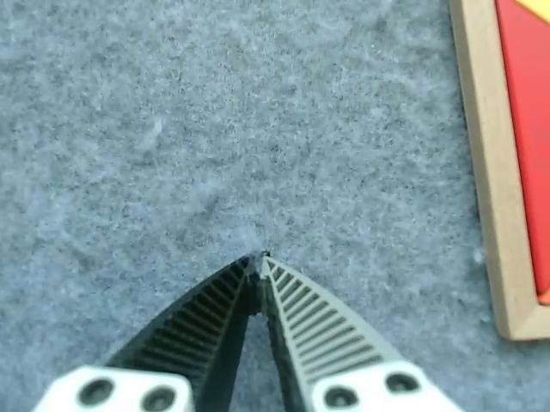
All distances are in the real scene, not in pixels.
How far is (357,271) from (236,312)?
45 millimetres

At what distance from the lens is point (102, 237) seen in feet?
0.45

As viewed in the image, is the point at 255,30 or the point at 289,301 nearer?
the point at 289,301

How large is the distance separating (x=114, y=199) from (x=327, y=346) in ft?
0.30

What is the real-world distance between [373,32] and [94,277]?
0.13 metres

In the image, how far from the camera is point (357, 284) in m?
0.13

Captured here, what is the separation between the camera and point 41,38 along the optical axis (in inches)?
5.64

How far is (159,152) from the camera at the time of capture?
0.14 meters

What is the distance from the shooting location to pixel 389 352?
8.4 cm

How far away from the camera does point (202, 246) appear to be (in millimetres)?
133

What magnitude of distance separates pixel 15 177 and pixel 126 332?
0.227 feet

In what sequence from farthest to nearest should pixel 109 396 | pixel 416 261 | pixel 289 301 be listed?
1. pixel 416 261
2. pixel 289 301
3. pixel 109 396

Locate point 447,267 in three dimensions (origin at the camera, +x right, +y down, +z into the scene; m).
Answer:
(0.057, 0.020, 0.128)

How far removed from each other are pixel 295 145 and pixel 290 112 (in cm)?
1.2

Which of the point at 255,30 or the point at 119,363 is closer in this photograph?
the point at 119,363

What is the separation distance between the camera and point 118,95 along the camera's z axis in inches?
5.46

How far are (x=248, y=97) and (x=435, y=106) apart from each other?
64 millimetres

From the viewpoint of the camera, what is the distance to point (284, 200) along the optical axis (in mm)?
133

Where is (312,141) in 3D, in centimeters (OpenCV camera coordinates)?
(1.3, -2.3, 13.4)

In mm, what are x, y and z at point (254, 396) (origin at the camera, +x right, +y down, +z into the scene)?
(-7, 63, 129)

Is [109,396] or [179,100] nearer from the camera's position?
[109,396]

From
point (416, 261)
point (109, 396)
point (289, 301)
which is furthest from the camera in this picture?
point (416, 261)

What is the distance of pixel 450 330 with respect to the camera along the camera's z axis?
12.7cm
